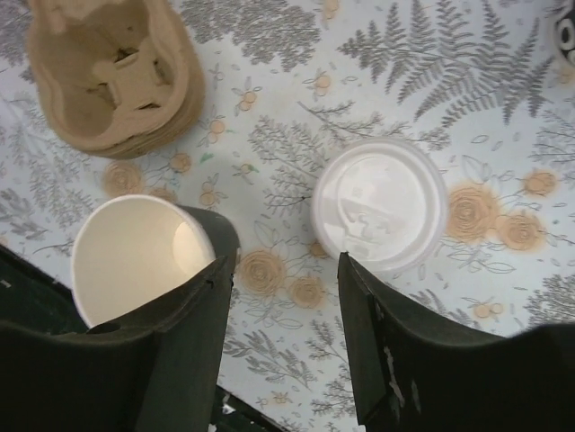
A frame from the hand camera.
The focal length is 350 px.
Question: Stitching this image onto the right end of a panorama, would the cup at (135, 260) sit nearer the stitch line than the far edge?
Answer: yes

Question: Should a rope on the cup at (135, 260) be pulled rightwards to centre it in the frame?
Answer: yes

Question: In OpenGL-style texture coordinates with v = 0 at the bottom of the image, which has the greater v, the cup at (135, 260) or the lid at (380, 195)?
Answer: the lid

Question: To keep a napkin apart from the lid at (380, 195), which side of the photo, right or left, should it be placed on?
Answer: left

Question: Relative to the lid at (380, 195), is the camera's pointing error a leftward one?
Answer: yes

